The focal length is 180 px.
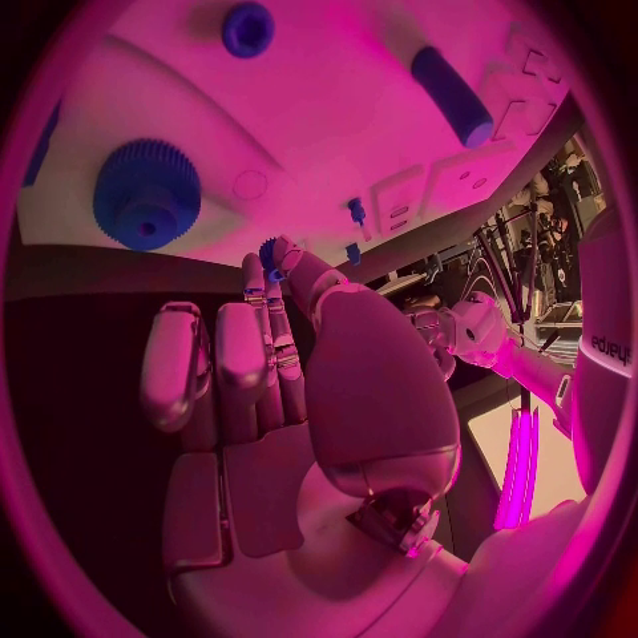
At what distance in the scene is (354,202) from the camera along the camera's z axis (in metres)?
0.151

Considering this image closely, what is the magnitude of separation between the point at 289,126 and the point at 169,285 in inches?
7.62

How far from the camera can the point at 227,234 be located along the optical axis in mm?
134

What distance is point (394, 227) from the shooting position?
0.218 m

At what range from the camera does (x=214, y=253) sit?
0.493ft

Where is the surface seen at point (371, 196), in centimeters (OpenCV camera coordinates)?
(5.6, -9.5, 15.3)

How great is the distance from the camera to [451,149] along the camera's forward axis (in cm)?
10.2

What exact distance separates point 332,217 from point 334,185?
0.045m

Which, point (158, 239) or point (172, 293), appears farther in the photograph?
point (172, 293)

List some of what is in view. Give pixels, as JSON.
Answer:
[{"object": "blue cylinder", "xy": [451, 93]}, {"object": "big blue gear", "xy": [148, 193]}]

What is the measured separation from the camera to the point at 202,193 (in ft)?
0.281

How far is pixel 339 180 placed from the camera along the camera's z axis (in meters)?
0.121

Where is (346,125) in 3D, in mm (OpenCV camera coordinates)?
(17, -81, 72)

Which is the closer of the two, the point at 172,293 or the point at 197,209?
the point at 197,209

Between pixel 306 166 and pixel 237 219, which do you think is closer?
pixel 306 166

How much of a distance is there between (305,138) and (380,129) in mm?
49

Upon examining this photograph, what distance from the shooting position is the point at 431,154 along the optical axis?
10.9 centimetres
